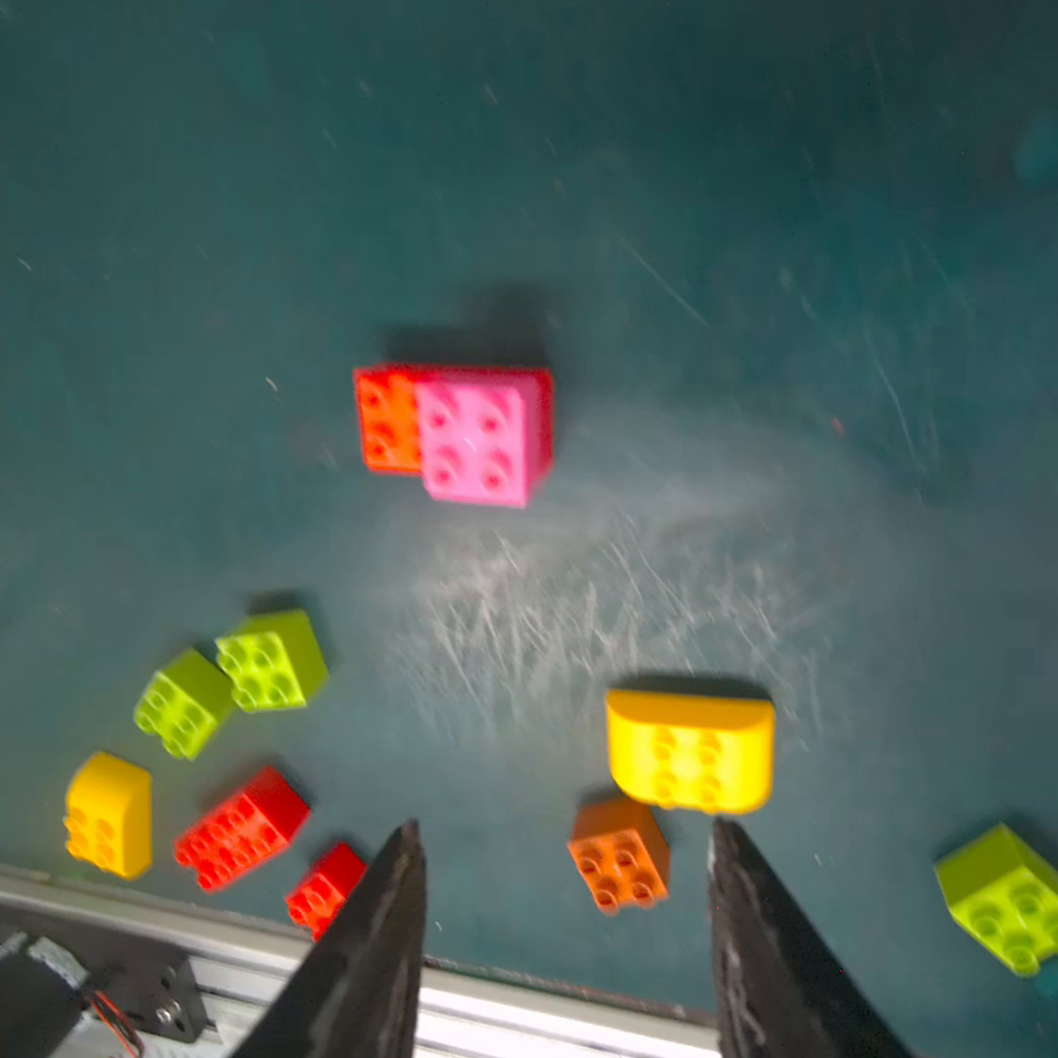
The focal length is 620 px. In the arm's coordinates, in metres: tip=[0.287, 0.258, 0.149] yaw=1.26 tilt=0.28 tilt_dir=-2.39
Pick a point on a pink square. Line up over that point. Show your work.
Pink square: at (484, 414)
Going straight down, the gripper lands at: (642, 535)
Offset right in the image: about -0.044 m
Offset up in the image: about 0.047 m
Image right, in the arm's axes = (cos(yaw), sin(yaw)) = (cos(1.26), sin(1.26)) = (0.306, 0.952)
Image up, in the arm's axes = (-sin(yaw), cos(yaw)) = (-0.952, 0.306)
Move = offset right * image right + offset up * image up = -0.044 * (0.306, 0.952) + 0.047 * (-0.952, 0.306) = (-0.058, -0.028) m
Target = tip + move = (0.287, 0.258) + (-0.058, -0.028) = (0.229, 0.230) m
Length of the move = sqrt((-0.058)^2 + (-0.028)^2) = 0.064 m
Lined up already (within 0.02 m)? 0.064 >= 0.02, so no
